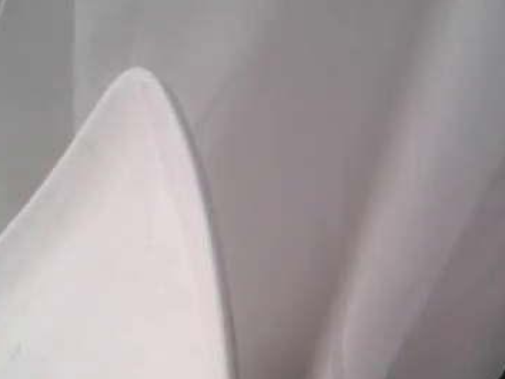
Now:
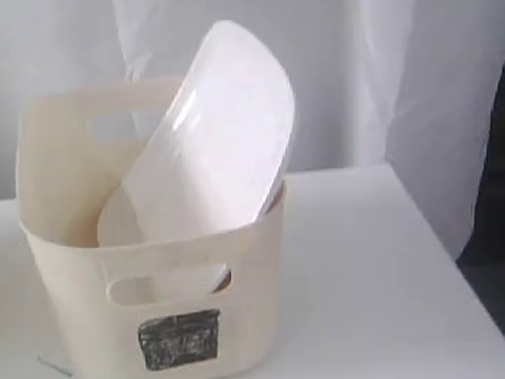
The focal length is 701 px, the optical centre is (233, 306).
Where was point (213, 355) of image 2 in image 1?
out of view
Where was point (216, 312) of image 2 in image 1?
out of view
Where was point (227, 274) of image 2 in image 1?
out of view
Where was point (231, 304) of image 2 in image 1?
out of view
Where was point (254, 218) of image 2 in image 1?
out of view
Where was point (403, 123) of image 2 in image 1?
out of view
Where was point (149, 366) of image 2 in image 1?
out of view
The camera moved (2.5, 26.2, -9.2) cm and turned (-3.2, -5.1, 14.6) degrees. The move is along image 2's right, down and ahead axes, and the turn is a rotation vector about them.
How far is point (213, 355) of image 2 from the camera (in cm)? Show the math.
Same point in image 1: out of view, so can't triangulate
Depth by eye ≈ 49.3 cm
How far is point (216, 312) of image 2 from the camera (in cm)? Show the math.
Same point in image 1: out of view, so can't triangulate
Depth by eye ≈ 46.3 cm
